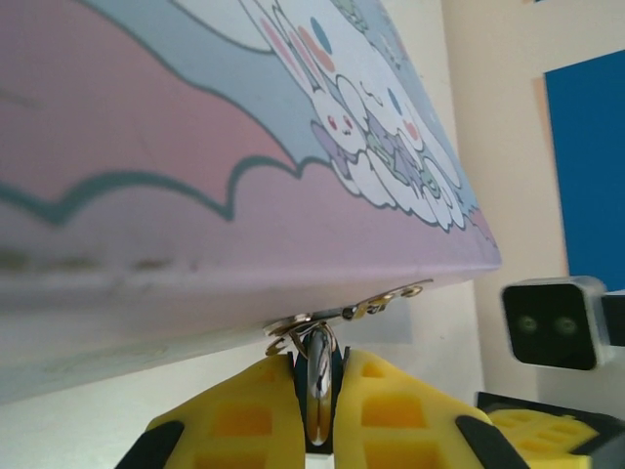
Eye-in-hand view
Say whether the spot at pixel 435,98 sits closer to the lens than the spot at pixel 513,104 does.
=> yes
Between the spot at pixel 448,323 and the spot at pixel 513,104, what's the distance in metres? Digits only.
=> 0.376
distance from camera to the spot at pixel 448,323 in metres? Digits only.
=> 0.458
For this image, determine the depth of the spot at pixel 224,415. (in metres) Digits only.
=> 0.066
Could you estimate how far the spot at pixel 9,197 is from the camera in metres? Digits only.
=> 0.031
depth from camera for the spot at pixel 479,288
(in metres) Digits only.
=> 0.621
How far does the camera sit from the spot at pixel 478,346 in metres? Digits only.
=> 0.569
